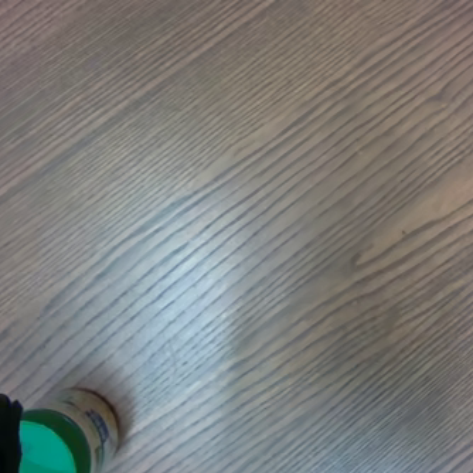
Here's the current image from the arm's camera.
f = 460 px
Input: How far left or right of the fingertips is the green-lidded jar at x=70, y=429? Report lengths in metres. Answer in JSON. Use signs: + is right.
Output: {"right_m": -0.116}
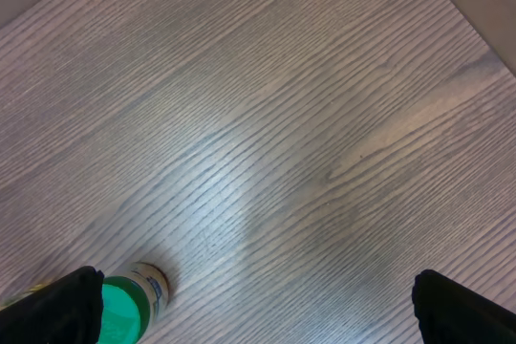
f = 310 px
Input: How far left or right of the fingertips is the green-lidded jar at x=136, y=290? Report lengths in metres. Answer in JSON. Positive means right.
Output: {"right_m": -0.116}
